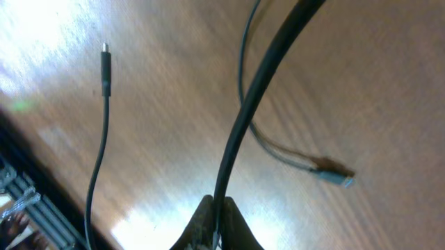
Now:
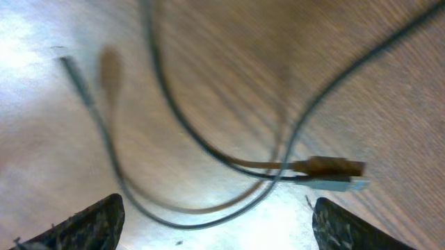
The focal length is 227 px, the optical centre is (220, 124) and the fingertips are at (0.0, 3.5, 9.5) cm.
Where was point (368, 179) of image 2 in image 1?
[354, 181]
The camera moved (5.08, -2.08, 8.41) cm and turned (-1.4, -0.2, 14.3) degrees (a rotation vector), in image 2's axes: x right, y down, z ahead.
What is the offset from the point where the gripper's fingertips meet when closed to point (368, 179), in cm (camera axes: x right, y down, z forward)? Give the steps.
In image 1: (354, 181)
Lens distortion: small
Corrected for the turn = (354, 181) rotated by (1.4, 0.2, -14.3) degrees = (364, 141)
Parallax in y = 141 - 179 = -38 px
Pixels from centre = 141 - 124 = 17 px
Depth = (focal length * move down - pixels from centre * move ahead) / parallax = (227 * (-2.08) - 17 * 8.41) / (-38) = (-472.16 - 142.97) / (-38) = -615.13 / (-38) = 16.2 cm
Right of the camera ≈ 10.7 cm
Down from the camera ≈ 4.0 cm
Offset = (right, down, depth) - fingertips = (10.7, 4.0, 16.2) - (0.0, 3.5, 9.5) = (10.7, 0.5, 6.7) cm
Would the fingertips close on that exact spot? no
